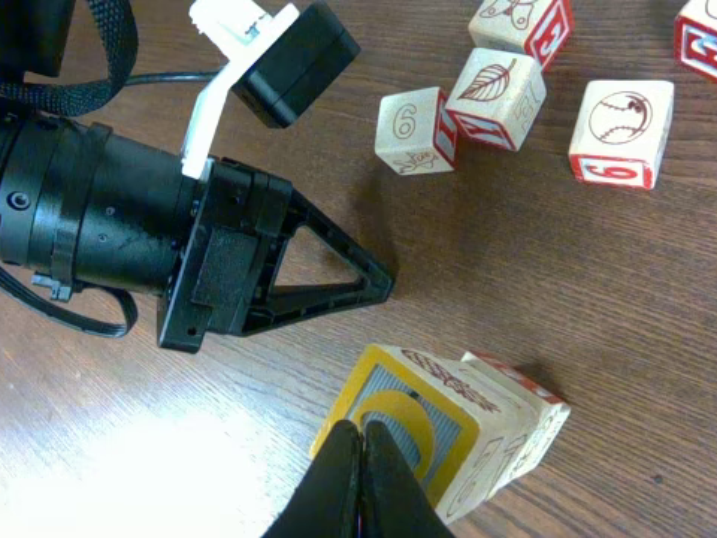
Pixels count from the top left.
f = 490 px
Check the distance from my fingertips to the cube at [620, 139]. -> 15.2 centimeters
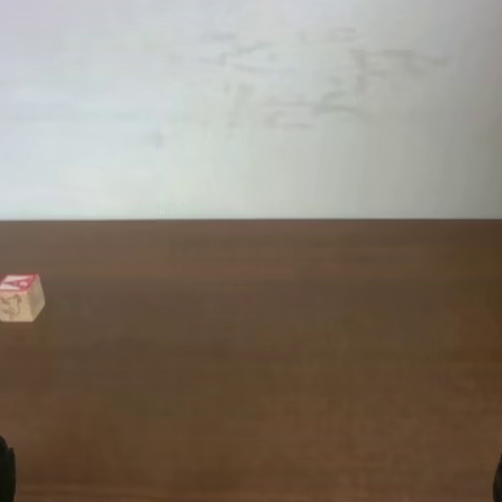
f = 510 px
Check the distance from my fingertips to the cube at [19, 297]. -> 38.2 centimeters
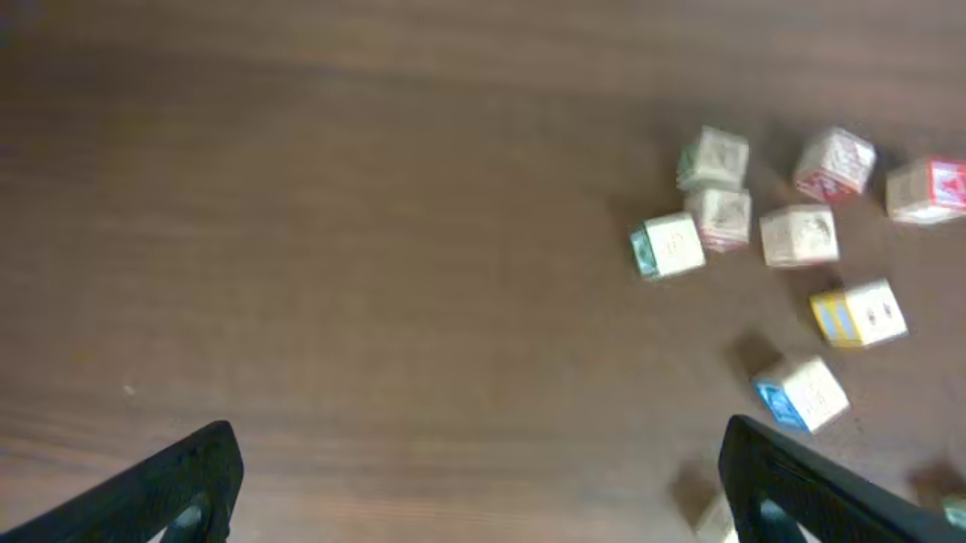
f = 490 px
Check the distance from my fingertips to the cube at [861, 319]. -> 30.5 centimeters
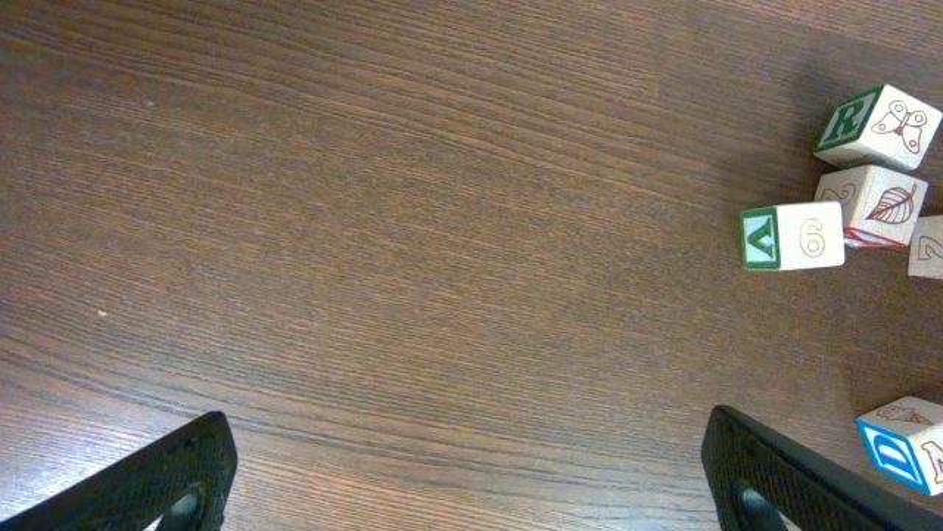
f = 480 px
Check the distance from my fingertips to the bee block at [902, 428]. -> 25.2 centimeters
